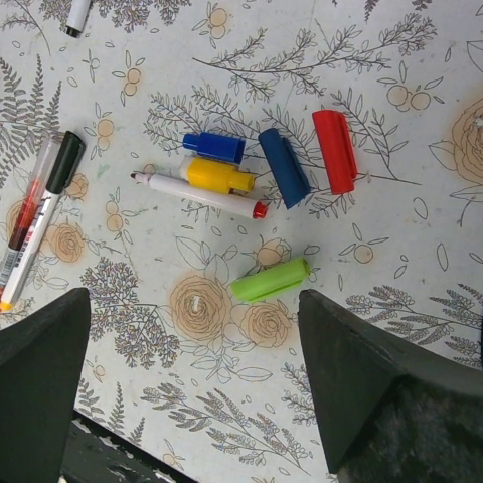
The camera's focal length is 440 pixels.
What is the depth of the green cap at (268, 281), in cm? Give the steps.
True size ≈ 4.3 cm
Opposite edges: (234, 295), (308, 266)
Size in pixels = sqrt((308 - 234)^2 + (295 - 266)^2) = 79 px
Depth = focal length * true size / size in pixels = 440 * 4.3 / 79 = 23.9 cm
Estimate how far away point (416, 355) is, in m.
0.089
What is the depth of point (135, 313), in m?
0.280
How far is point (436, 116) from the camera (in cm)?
19.8
